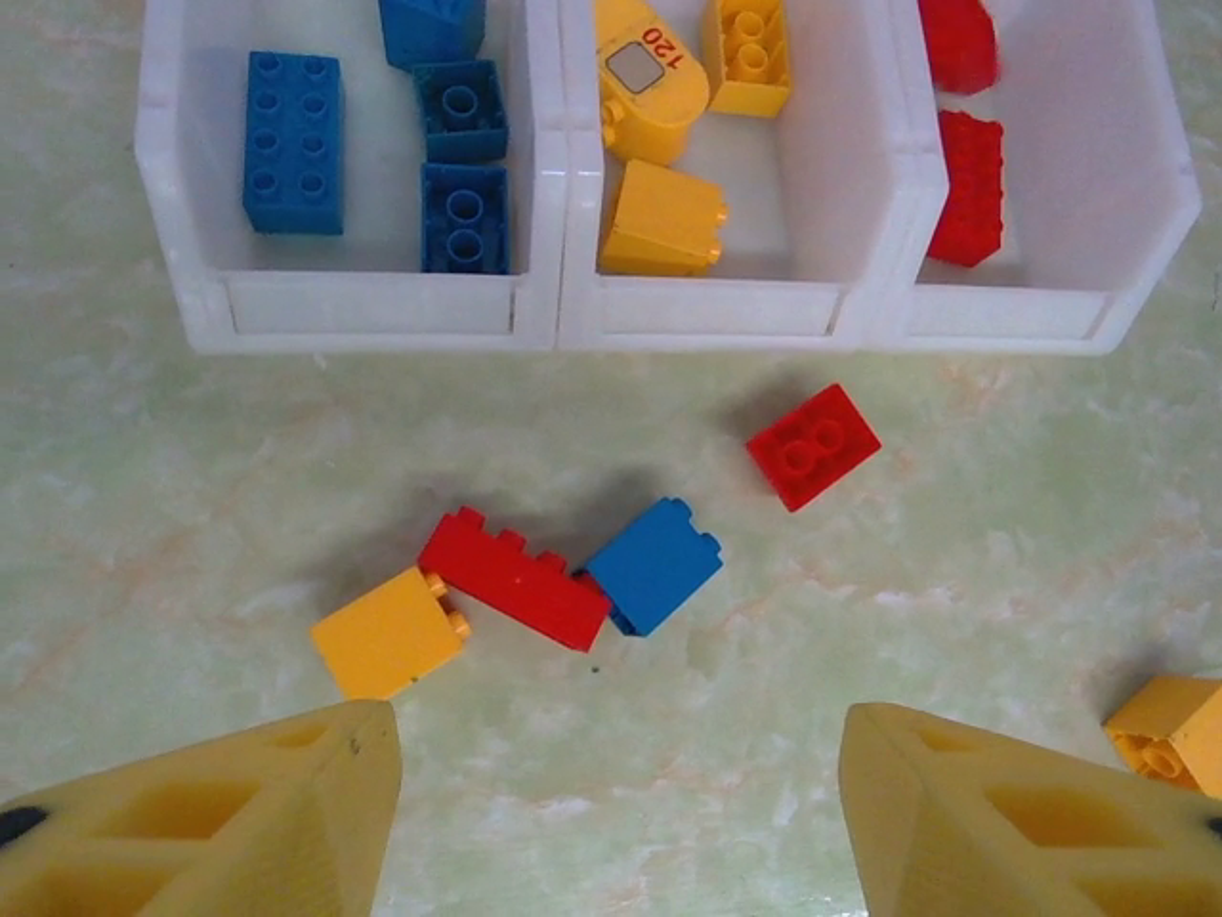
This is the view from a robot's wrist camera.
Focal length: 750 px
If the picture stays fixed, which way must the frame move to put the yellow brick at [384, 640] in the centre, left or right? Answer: left
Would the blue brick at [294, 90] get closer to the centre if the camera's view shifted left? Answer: yes
